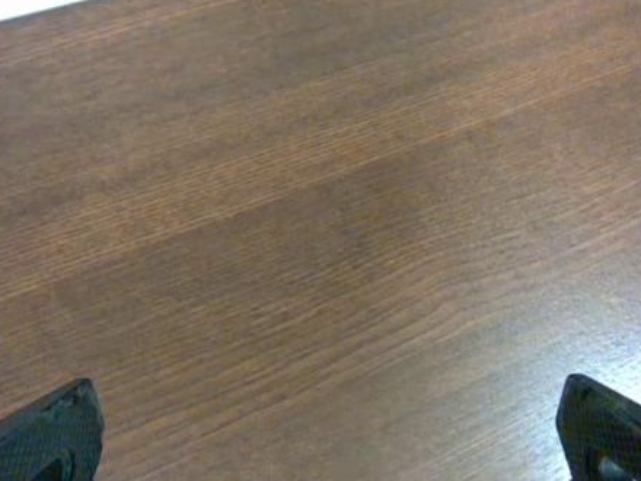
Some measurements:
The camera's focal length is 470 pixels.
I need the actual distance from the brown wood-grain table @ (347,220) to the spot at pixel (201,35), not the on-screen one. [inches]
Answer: The segment joining the brown wood-grain table @ (347,220) and the spot at pixel (201,35) has a length of 5.5 in.
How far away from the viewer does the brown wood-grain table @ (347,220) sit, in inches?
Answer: Looking through the camera, the brown wood-grain table @ (347,220) is about 10.5 in away.
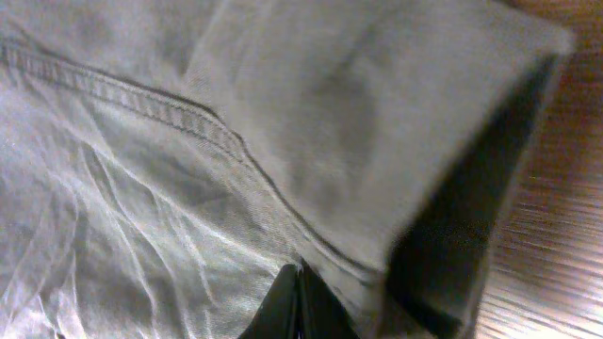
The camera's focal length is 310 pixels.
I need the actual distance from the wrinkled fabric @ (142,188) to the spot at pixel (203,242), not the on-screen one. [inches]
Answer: The segment joining the wrinkled fabric @ (142,188) and the spot at pixel (203,242) has a length of 1.6 in.
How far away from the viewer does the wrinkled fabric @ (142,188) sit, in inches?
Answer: Looking through the camera, the wrinkled fabric @ (142,188) is about 5.6 in away.
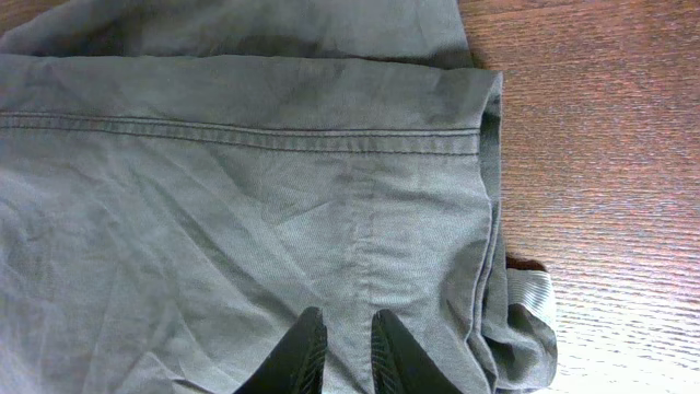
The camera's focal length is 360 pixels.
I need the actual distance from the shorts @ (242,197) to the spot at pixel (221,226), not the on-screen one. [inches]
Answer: The segment joining the shorts @ (242,197) and the spot at pixel (221,226) has a length of 0.9 in.
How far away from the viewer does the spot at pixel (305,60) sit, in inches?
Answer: Looking through the camera, the spot at pixel (305,60) is about 6.9 in away.
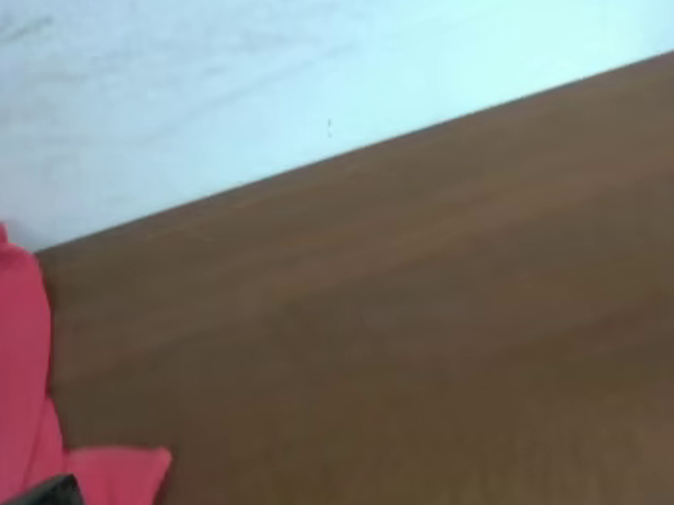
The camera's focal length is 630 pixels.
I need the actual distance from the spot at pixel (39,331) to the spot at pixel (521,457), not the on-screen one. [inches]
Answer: The segment joining the spot at pixel (39,331) and the spot at pixel (521,457) has a length of 13.5 in.
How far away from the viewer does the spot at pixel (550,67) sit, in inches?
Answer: Looking through the camera, the spot at pixel (550,67) is about 22.2 in away.
